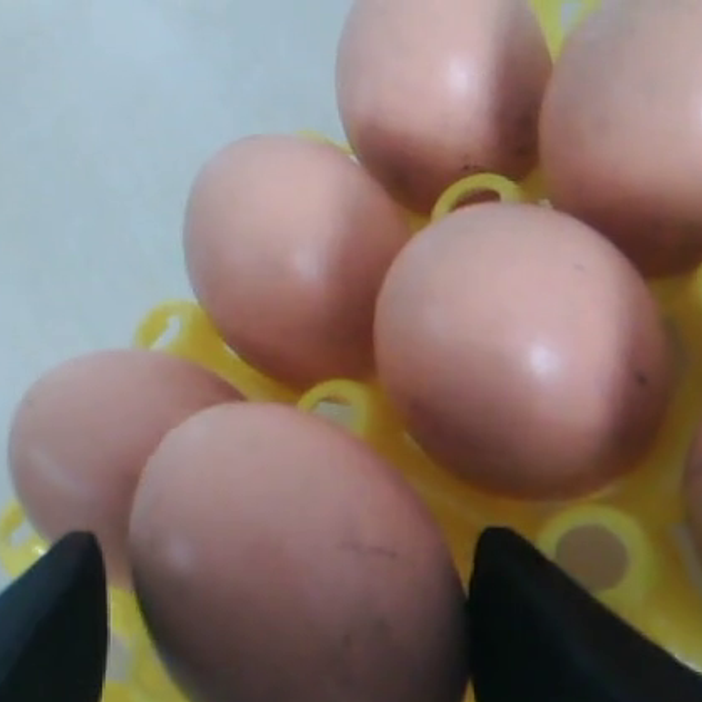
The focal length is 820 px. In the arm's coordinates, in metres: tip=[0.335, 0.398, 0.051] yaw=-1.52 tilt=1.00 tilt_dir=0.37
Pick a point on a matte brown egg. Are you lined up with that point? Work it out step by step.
Matte brown egg: pixel (94, 418)
Where the gripper would land if lowered straight down: (286, 586)
Error right in the image ≈ -0.030 m
Error up in the image ≈ 0.030 m
Image right, in the arm's axes = (cos(yaw), sin(yaw)) = (cos(-1.52), sin(-1.52)) = (0.051, -0.999)
Image up, in the arm's axes = (-sin(yaw), cos(yaw)) = (0.999, 0.051)
Move = error right × image right + error up × image up = -0.030 × (0.051, -0.999) + 0.030 × (0.999, 0.051) = (0.028, 0.032) m
New position = tip + move = (0.335, 0.398) + (0.028, 0.032) = (0.363, 0.430) m
Distance to move = √(0.028² + 0.032²) = 0.043 m
Lined up (within 0.02 m)? 0.043 ≥ 0.02, so no
